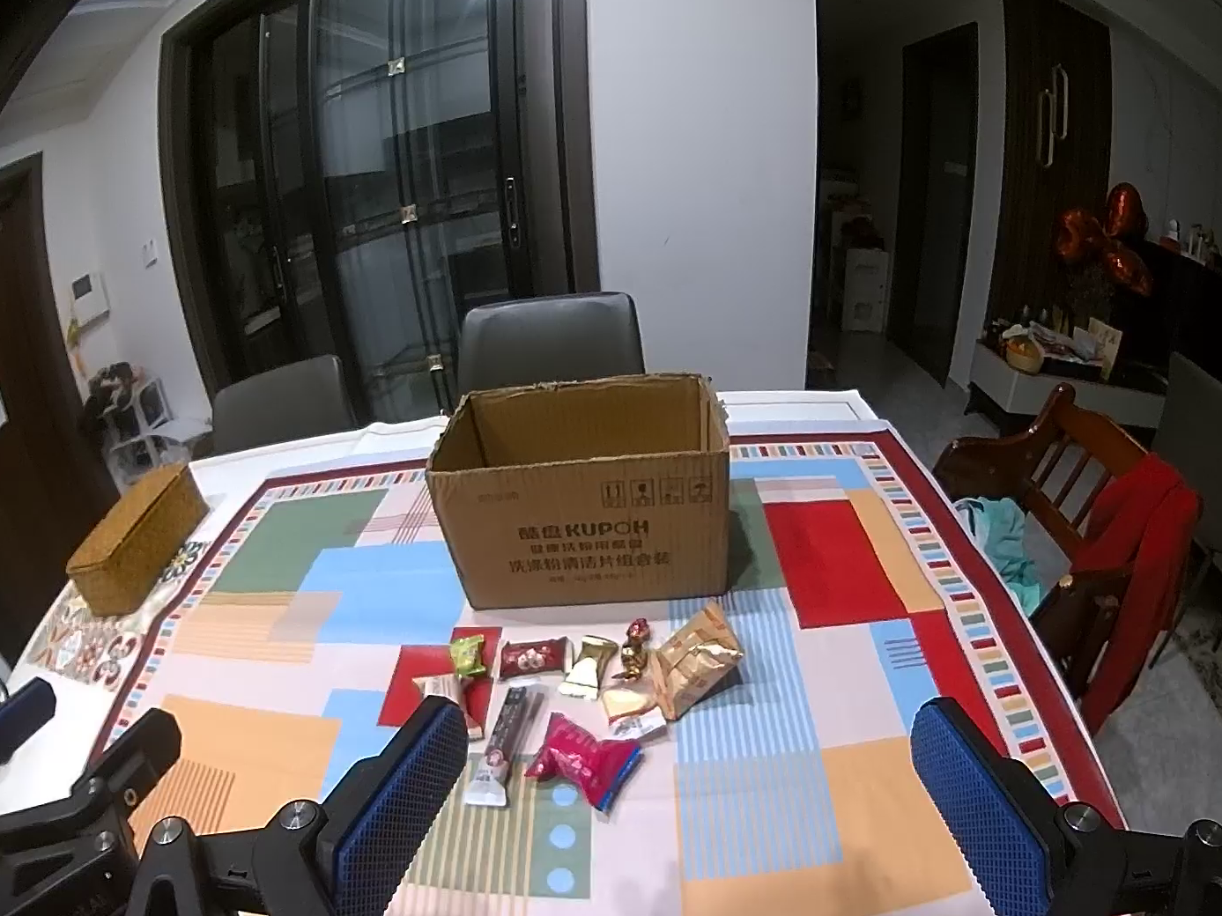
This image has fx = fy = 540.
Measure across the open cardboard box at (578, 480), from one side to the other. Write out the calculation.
Real size ~ 20.5 cm
Edge pixels: (571, 381), (587, 604)
Size in the image = sqrt((587 - 571)**2 + (604 - 381)**2) = 224 px
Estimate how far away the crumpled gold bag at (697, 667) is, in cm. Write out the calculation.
Real size ~ 4.8 cm
Edge pixels: (671, 636), (714, 686)
Size in the image = sqrt((714 - 671)**2 + (686 - 636)**2) = 66 px
Distance from the camera = focal length * real size / size in the image = 540 * 4.8 / 66 = 39.3 cm
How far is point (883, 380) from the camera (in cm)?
271.5
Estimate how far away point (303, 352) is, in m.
1.507
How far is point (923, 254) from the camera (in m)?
2.724
